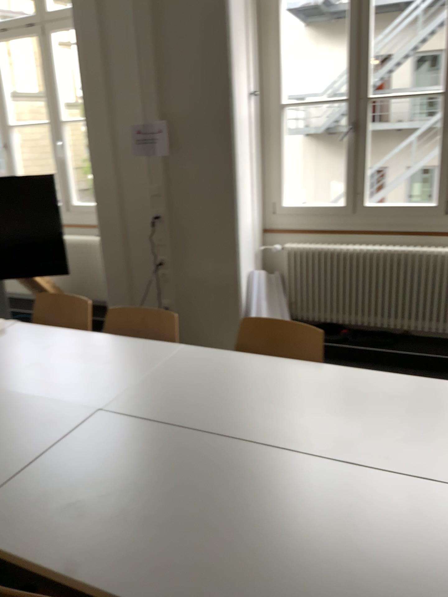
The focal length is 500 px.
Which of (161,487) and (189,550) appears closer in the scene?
(189,550)

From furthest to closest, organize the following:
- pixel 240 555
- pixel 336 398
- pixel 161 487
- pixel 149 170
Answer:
pixel 149 170 > pixel 336 398 > pixel 161 487 > pixel 240 555

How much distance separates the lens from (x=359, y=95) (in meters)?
3.45

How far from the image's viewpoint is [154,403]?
175cm

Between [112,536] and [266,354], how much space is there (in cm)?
122

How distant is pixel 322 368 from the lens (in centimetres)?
194

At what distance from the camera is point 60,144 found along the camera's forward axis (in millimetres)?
4477

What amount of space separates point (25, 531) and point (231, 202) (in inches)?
105

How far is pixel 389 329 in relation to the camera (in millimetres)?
3756

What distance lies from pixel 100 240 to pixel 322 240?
1732mm

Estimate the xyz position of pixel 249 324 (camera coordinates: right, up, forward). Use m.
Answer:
(0.12, -0.15, 2.34)

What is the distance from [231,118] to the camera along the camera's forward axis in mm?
3396

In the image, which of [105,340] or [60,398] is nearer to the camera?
[60,398]

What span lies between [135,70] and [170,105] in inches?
12.8

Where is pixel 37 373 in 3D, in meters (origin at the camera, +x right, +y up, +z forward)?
(-0.75, -0.33, 2.03)

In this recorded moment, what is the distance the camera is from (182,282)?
12.5ft

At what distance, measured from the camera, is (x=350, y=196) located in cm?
373

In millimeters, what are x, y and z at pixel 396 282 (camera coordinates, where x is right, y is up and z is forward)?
(1248, 70, 3609)

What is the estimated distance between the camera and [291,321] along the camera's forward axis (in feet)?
7.67

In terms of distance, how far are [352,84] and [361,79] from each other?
7cm

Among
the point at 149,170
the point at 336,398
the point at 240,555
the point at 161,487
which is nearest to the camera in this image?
the point at 240,555

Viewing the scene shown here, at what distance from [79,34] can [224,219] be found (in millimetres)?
1653

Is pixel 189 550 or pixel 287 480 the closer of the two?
pixel 189 550
